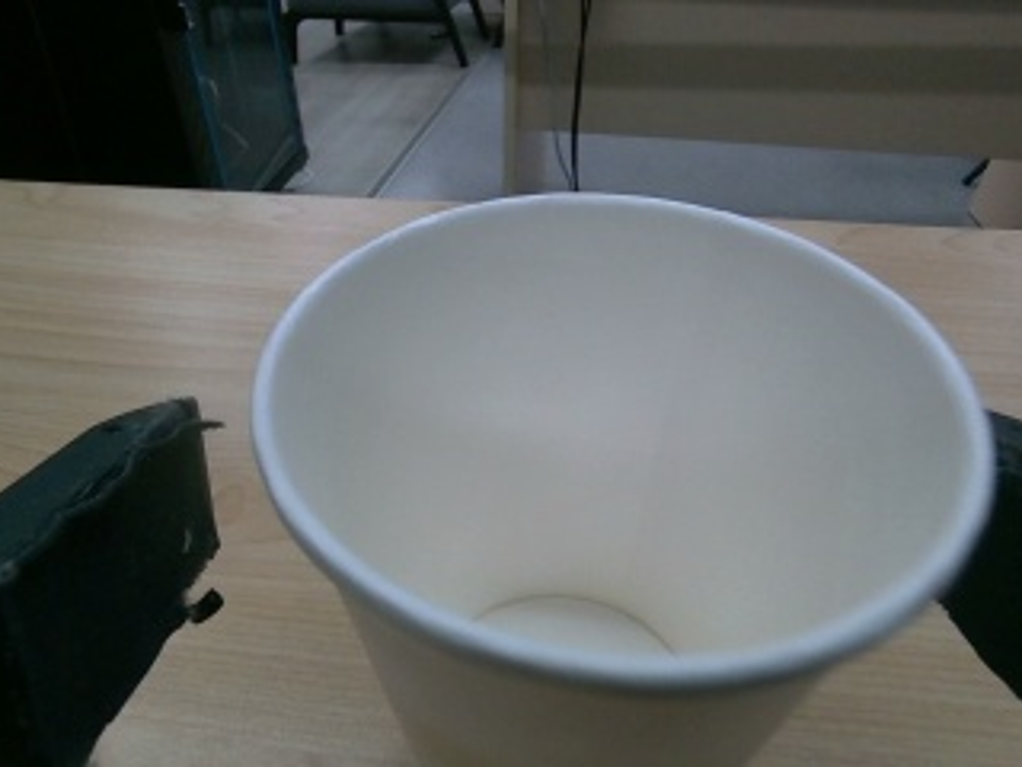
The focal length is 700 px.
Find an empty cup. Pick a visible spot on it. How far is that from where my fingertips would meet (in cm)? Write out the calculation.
Where the fingertips would meet: pixel (548, 423), depth: about 11.2 cm
Empty cup: pixel (617, 480), depth: about 12.7 cm
Ahead = object depth - fingertip depth = 12.7 - 11.2 = 1.5 cm
Right of the fingertips: about 1.4 cm
Down from the fingertips: about 1.1 cm
Total distance = sqrt(ahead^2 + right^2 + down^2) = sqrt(1.5^2 + 1.4^2 + 1.1^2) = 2.3 cm
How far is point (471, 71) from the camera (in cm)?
294.0
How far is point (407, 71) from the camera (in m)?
2.948
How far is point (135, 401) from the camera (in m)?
0.210
